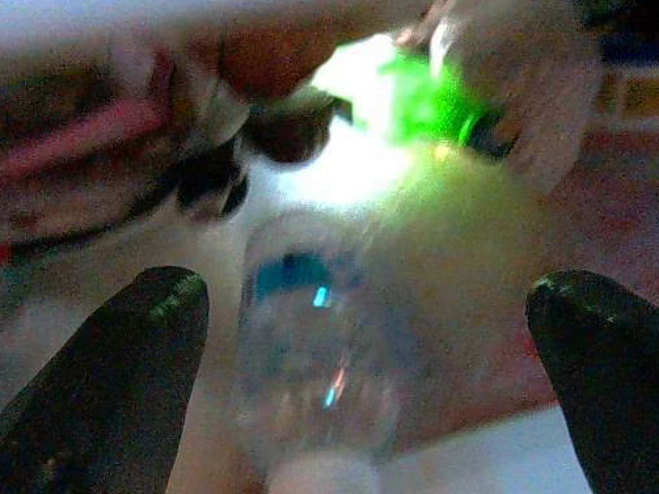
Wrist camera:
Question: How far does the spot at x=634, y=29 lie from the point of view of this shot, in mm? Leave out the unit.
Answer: 359

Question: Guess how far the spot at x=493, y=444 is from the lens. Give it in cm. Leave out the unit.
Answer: 16

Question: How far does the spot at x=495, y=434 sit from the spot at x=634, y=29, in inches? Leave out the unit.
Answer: 13

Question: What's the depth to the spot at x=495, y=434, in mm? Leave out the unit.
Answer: 168

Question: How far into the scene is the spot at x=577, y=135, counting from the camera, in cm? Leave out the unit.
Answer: 32

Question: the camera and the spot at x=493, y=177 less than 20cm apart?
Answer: No.

